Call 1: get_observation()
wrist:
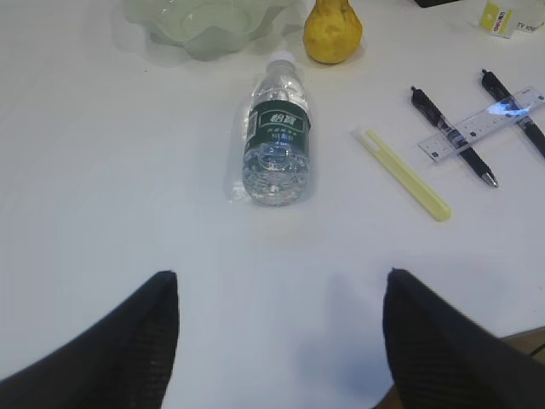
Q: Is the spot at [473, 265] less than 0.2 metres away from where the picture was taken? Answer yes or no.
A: no
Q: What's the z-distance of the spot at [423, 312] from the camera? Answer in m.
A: 0.093 metres
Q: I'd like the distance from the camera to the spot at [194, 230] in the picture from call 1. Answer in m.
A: 0.382 metres
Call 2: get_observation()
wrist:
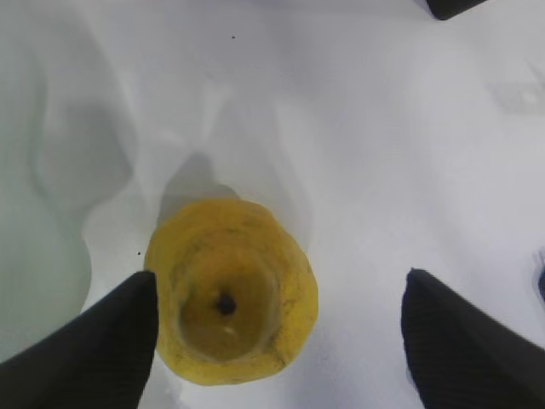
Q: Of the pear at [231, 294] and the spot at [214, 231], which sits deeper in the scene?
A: the spot at [214, 231]
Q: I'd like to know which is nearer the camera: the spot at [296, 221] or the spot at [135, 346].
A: the spot at [135, 346]
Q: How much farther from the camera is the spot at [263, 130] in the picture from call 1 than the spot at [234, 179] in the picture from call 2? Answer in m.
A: 0.176 metres
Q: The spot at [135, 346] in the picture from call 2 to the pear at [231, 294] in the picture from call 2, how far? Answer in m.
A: 0.028 metres
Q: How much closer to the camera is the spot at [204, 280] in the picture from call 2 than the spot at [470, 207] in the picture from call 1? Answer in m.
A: 0.266 metres
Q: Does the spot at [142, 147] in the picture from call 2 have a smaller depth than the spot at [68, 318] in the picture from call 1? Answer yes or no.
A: yes
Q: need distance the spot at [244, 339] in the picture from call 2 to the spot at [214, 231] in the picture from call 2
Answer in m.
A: 0.040 metres
